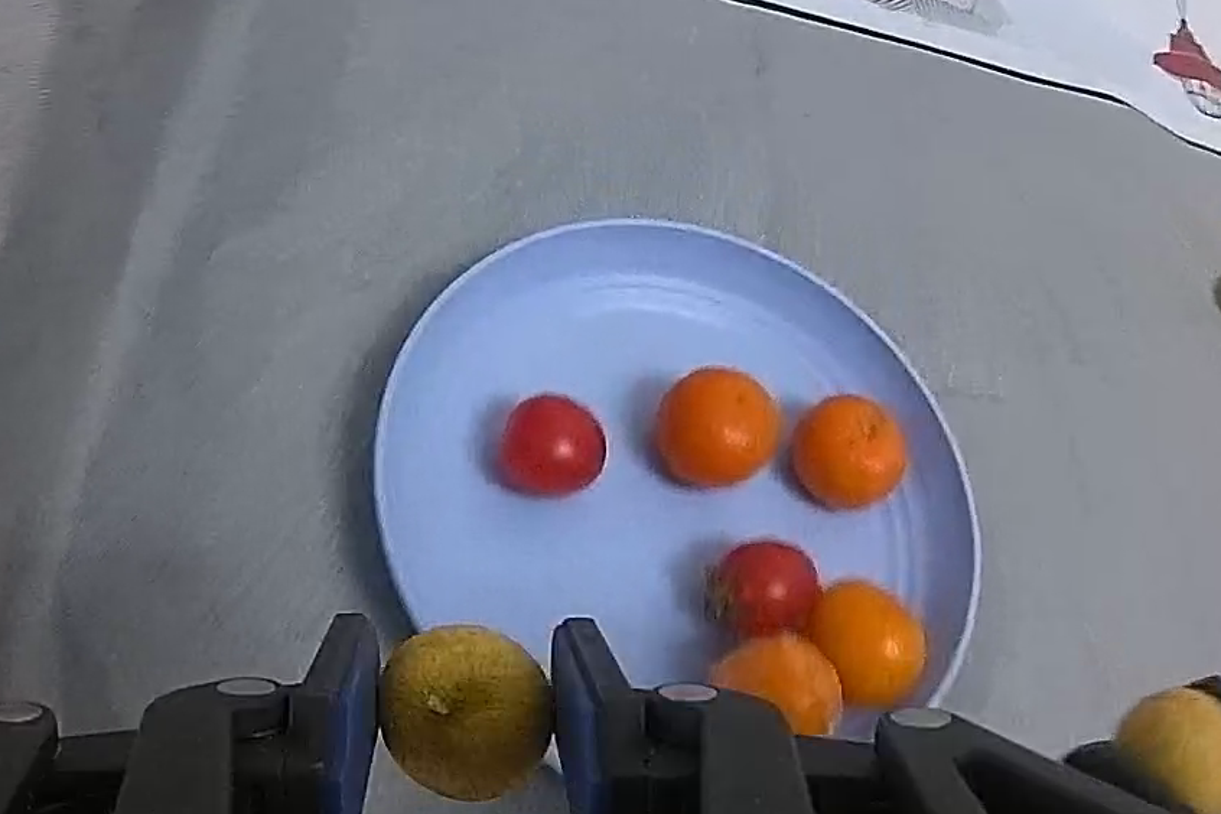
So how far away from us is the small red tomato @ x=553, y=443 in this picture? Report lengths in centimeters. Depth: 31.1 cm.
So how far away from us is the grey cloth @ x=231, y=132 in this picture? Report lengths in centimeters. Depth: 38.7 cm.
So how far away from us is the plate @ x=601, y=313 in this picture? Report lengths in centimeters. Depth: 35.6 cm.
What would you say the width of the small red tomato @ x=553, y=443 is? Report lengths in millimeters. That'd be about 31 mm.
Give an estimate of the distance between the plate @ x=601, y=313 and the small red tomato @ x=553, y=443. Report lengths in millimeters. Straight line: 64 mm.
